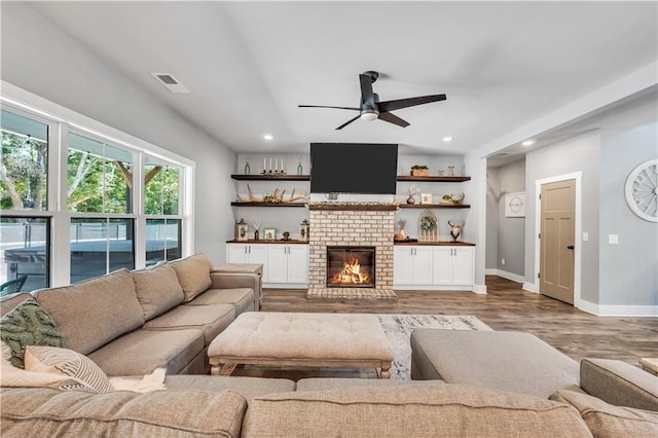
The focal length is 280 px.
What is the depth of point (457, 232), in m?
5.434
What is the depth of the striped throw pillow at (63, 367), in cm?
107.5
